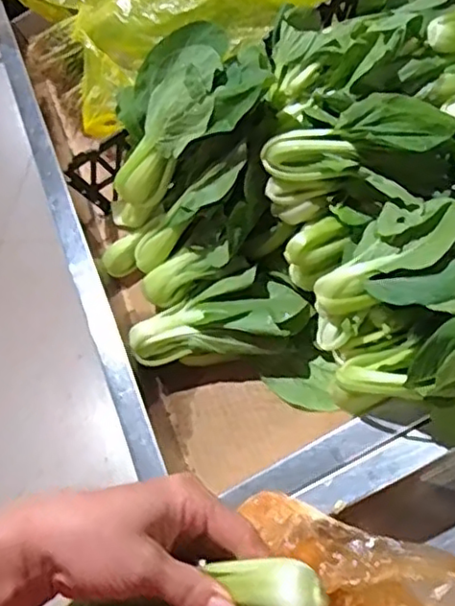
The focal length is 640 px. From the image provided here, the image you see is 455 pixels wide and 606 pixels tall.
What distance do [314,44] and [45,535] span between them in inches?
18.06

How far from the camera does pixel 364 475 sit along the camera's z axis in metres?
0.497

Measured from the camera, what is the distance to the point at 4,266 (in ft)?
5.070

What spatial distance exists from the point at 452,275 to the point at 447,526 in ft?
0.671

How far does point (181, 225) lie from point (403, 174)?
21.7 cm

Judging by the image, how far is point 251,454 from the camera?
1.908 ft

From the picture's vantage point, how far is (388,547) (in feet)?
1.458

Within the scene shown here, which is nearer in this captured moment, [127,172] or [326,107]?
[326,107]

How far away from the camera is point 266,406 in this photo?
0.591 m

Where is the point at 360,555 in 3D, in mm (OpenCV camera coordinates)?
(89, 167, 446)

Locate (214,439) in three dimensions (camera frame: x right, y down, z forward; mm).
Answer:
(-12, 124, 604)

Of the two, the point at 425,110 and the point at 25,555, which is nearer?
the point at 25,555

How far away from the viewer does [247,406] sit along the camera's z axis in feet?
1.966

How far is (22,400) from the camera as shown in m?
1.451

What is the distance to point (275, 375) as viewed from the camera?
60.0 centimetres

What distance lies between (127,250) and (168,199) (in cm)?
7.0

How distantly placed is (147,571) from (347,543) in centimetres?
17.9

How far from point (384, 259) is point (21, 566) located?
1.046 ft

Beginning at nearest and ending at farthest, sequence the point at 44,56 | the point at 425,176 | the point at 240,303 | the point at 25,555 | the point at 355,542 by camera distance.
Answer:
1. the point at 25,555
2. the point at 355,542
3. the point at 425,176
4. the point at 240,303
5. the point at 44,56

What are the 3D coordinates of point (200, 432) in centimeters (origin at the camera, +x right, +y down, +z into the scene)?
(-2.5, 12.0, 61.3)

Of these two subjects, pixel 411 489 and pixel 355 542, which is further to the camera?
pixel 411 489

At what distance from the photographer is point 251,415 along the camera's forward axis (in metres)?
0.594

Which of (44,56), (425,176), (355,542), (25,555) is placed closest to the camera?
(25,555)
